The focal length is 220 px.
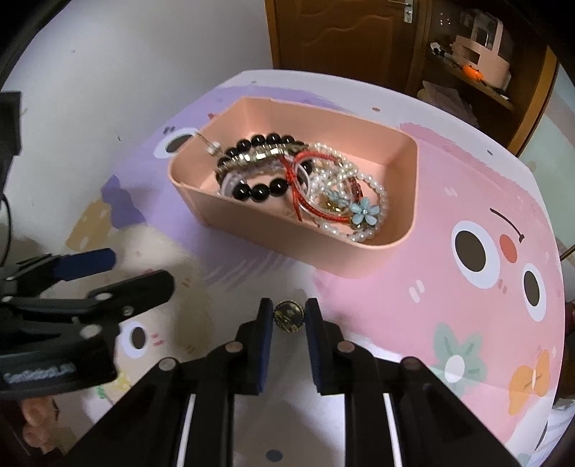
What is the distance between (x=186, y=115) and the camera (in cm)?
27.7

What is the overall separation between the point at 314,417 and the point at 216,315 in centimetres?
9.2

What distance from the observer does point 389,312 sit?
0.432 feet

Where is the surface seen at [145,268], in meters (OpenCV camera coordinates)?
(-0.120, 0.018, 0.156)

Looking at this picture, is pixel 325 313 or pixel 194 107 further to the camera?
pixel 194 107

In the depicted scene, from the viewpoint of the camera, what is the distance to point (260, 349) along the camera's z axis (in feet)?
0.26

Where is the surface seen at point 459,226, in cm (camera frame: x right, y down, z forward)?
(16.0, -2.0, 15.9)

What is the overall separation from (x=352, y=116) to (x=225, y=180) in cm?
12.2

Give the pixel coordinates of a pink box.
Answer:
(481,61)

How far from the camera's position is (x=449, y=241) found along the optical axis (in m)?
0.15

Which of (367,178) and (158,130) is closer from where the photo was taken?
(367,178)

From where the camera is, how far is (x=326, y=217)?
0.14 metres

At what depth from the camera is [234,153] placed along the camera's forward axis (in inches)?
7.61

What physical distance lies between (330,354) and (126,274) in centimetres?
17.7

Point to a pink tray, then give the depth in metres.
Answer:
[359, 258], 0.116 metres

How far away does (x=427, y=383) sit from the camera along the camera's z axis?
5.3 cm

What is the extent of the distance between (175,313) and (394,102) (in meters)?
0.40

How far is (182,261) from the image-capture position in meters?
0.16

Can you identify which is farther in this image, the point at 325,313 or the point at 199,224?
the point at 199,224

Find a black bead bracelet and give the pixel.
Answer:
(258,191)
